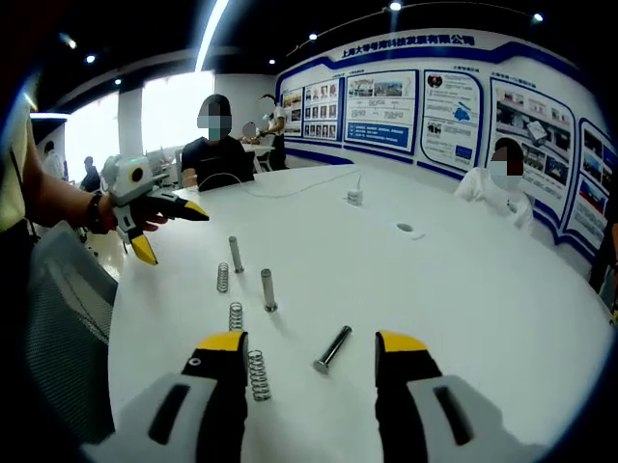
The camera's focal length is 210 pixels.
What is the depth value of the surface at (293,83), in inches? About 132.5 inches from the camera.
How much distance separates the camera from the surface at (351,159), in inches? Its depth is about 112.5 inches.
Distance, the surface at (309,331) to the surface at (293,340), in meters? Estimated: 0.021 meters.
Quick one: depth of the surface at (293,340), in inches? I'd say 7.9 inches.
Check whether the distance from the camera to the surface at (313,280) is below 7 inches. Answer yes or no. No
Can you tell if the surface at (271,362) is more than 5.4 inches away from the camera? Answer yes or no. Yes
